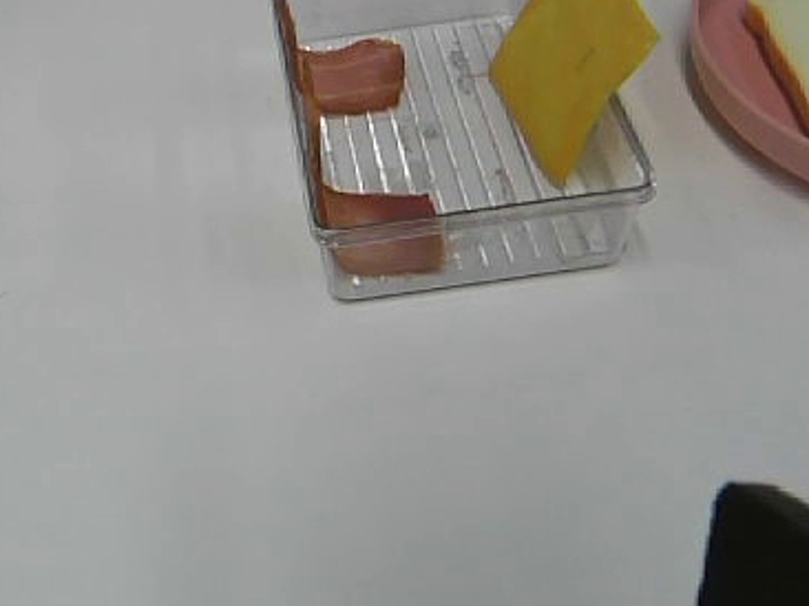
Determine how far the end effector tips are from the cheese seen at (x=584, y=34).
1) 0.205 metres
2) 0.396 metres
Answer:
2
